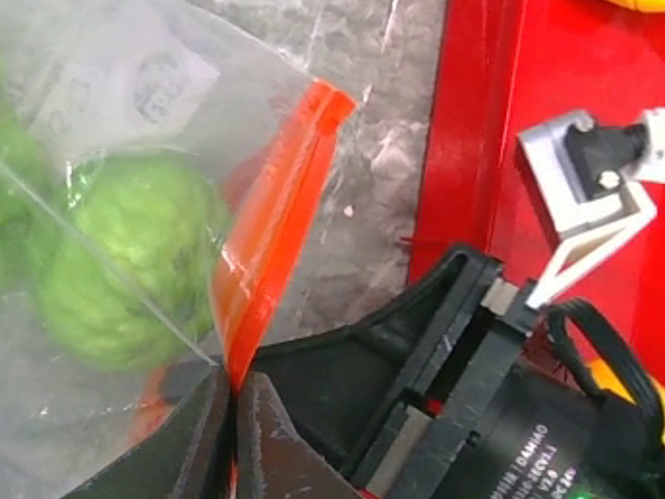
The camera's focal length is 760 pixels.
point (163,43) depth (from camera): 12.3 in.
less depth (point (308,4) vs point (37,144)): Point (37,144).
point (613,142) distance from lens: 9.5 in.
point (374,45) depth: 14.5 in.
